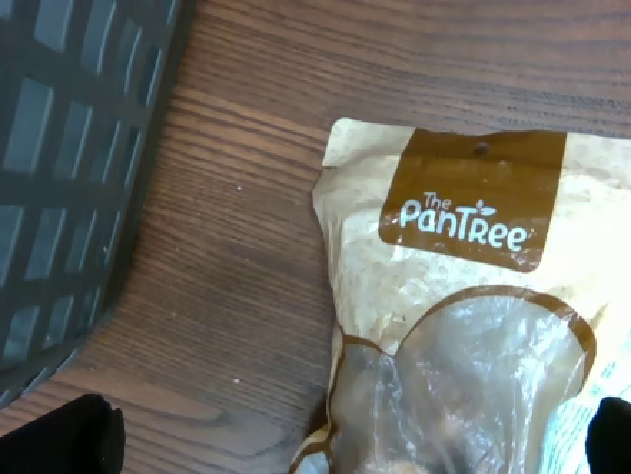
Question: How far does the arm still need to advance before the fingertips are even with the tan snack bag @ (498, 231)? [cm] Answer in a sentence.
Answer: The remaining forward travel before the fingers are even with the tan snack bag @ (498, 231) is 11.0 centimetres.

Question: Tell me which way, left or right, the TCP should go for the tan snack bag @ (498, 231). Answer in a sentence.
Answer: Compared with the jaws, the tan snack bag @ (498, 231) is off to the right.

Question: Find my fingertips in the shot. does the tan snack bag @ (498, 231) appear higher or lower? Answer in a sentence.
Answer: The tan snack bag @ (498, 231) is higher in the shot.

